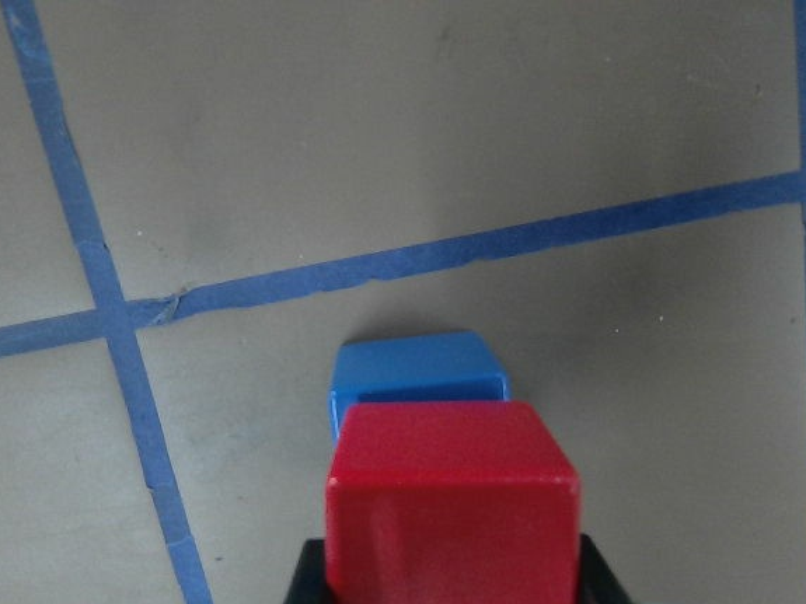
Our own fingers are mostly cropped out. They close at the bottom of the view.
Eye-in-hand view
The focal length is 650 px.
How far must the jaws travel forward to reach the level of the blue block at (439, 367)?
roughly 3.2 cm
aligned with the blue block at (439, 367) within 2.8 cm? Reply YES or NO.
NO
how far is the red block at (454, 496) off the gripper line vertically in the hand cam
3.1 cm up
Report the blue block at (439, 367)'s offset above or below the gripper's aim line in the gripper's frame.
4.7 cm up
